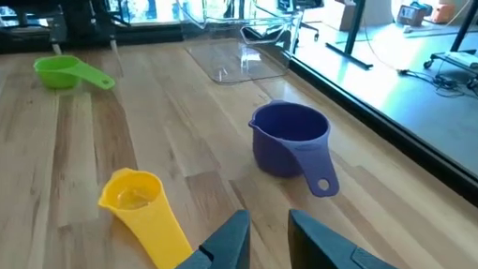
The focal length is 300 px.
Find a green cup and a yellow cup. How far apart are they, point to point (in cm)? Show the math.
Green cup: at (61, 69), depth ≈ 45.9 cm
Yellow cup: at (137, 199), depth ≈ 29.5 cm
Gap in the image plane ≈ 25.1 cm
Depth gap = 45.9 - 29.5 = 16.4 cm
Total distance = sqrt(gap in the image plane^2 + depth gap^2) = sqrt(25.1^2 + 16.4^2) = 30.0 cm
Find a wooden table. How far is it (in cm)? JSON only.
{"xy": [22, 178], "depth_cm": 31.9}
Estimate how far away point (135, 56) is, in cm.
61.2
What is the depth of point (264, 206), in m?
0.306
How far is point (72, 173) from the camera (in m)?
0.329
